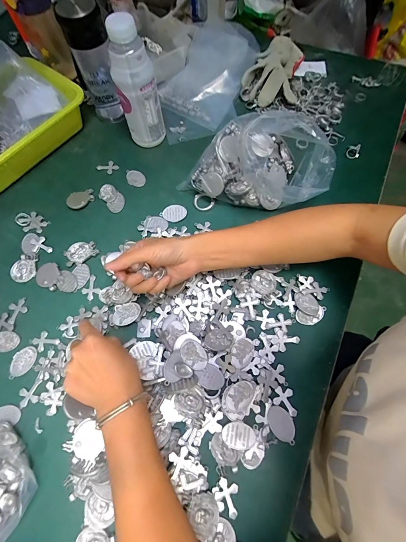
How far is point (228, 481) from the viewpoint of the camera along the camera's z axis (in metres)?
0.336

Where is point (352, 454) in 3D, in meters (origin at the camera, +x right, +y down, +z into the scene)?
(0.124, 0.151, 0.230)

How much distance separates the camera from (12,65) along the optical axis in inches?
20.10

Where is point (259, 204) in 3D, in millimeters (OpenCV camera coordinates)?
(97, -114, 472)

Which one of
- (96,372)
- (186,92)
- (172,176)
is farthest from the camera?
(186,92)

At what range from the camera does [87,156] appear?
53.8cm

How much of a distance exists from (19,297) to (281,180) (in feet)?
1.518

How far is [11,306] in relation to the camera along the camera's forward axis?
0.427 metres

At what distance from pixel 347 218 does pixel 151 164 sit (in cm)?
36.5

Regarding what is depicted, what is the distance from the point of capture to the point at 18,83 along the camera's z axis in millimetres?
511

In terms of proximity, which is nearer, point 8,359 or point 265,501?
point 265,501

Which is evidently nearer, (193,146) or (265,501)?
(265,501)

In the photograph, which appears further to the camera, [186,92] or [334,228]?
[186,92]

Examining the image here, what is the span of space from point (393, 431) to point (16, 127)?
69.9 cm

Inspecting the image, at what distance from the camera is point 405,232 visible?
0.283 m

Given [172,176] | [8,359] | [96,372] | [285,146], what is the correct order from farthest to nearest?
[172,176], [285,146], [8,359], [96,372]

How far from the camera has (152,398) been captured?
0.356 m

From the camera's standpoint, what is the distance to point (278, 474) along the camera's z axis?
13.12 inches

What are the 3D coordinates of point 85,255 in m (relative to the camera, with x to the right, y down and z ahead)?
(-0.190, -0.026, 0.451)

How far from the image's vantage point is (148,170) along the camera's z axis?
52.6 centimetres

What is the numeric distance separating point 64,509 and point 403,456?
0.376 metres

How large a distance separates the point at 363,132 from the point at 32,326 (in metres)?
0.675

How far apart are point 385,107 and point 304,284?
449mm
